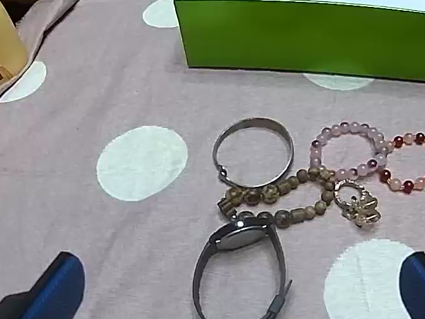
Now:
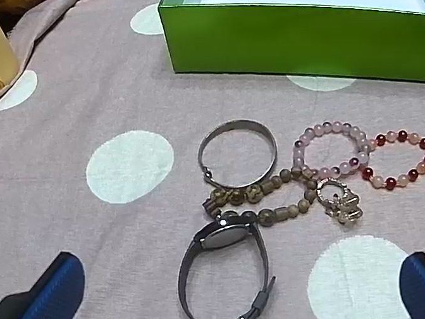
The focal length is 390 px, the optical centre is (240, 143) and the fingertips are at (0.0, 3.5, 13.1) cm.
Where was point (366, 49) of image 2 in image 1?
[384, 49]
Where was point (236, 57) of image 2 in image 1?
[253, 53]
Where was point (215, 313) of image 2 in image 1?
[229, 316]
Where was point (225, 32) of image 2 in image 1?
[241, 27]
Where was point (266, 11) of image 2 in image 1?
[283, 7]
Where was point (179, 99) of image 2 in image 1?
[193, 94]
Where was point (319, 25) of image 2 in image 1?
[336, 22]
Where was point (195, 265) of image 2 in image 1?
[209, 266]
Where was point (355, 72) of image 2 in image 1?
[373, 72]
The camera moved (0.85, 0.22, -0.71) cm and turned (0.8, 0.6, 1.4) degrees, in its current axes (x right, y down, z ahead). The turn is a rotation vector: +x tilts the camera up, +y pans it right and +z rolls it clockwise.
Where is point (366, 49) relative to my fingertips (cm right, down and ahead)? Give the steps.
Same point in image 1: (384, 49)
Lens distortion: too large to triangulate
Depth ≈ 30.9 cm
Right of the camera ≈ 10.6 cm
Down from the camera ≈ -7.9 cm
Offset = (right, down, depth) − fingertips = (10.6, -7.9, 30.9) − (0.0, 3.5, 13.1) = (10.6, -11.4, 17.8) cm
Between the fingers? no
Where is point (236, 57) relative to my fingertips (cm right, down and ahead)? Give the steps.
Same point in image 1: (253, 53)
Lens distortion: too large to triangulate
Depth ≈ 33.4 cm
Right of the camera = (x − centre x) × depth / focal length = (236 − 240) × 33.4 / 390 = -0.3 cm
Down from the camera = (y − centre y) × depth / focal length = (57 − 143) × 33.4 / 390 = -7.4 cm
Offset = (right, down, depth) − fingertips = (-0.3, -7.4, 33.4) − (0.0, 3.5, 13.1) = (-0.3, -10.9, 20.3) cm
Between the fingers? no
